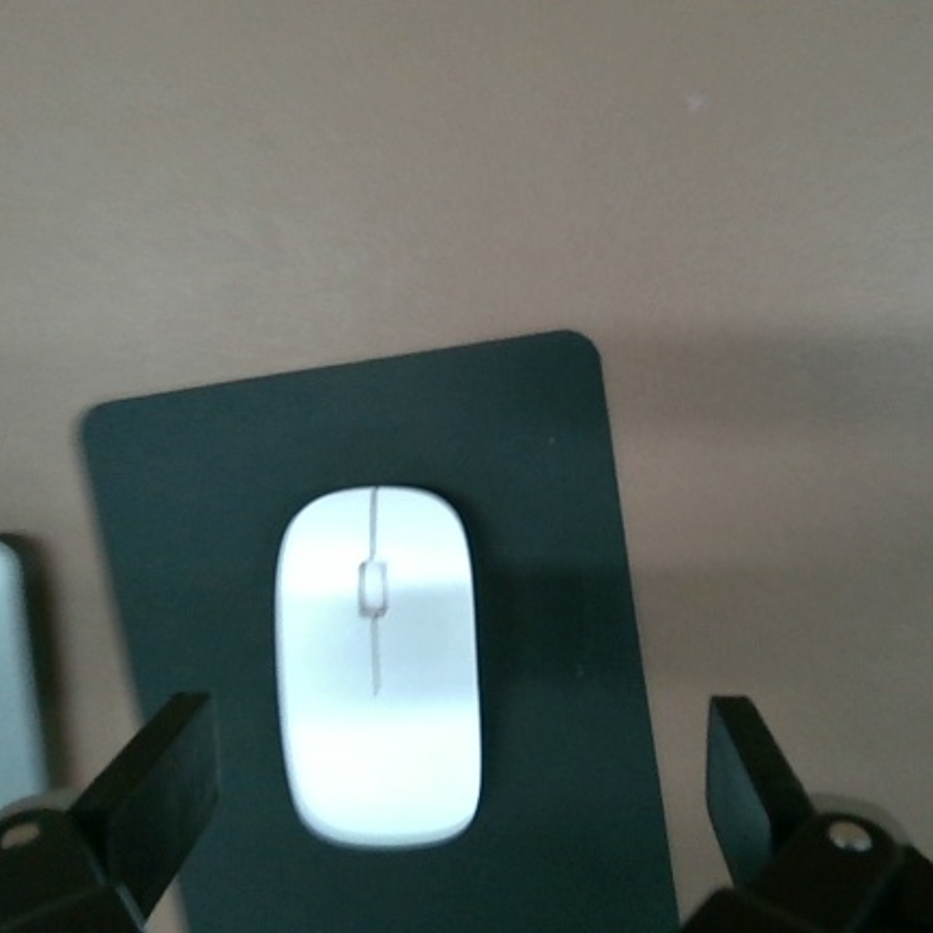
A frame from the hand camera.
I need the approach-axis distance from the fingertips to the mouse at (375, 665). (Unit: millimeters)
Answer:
78
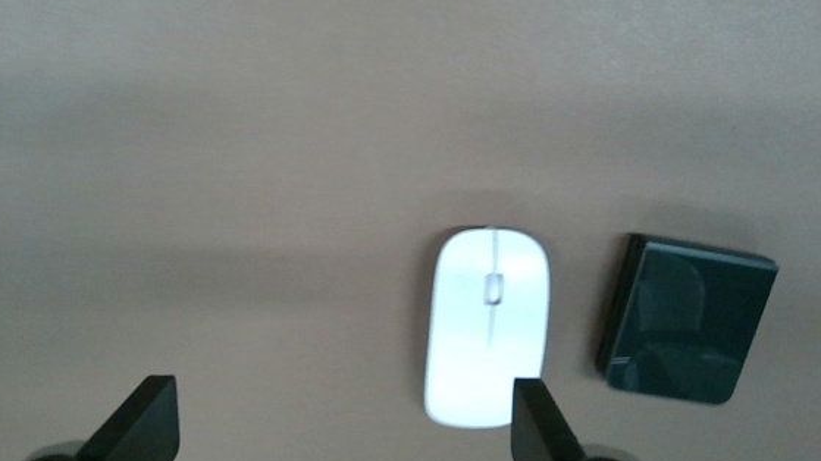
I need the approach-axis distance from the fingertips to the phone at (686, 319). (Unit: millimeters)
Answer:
130
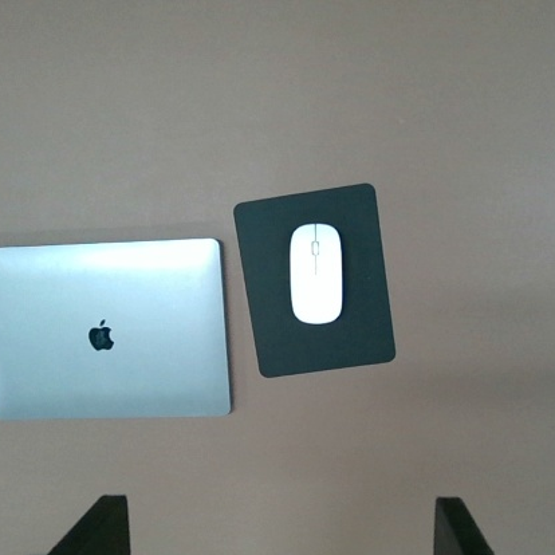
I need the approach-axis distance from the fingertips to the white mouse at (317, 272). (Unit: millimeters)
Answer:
433
